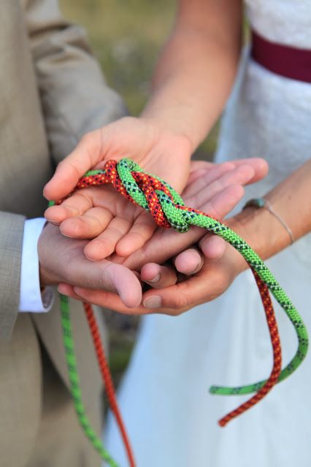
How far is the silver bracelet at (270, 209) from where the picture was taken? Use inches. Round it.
Roughly 28 in

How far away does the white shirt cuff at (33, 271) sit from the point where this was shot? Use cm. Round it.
Roughly 67 cm

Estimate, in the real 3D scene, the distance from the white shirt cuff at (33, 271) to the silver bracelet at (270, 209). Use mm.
Roughly 205 mm

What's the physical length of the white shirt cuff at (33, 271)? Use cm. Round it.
Roughly 7 cm

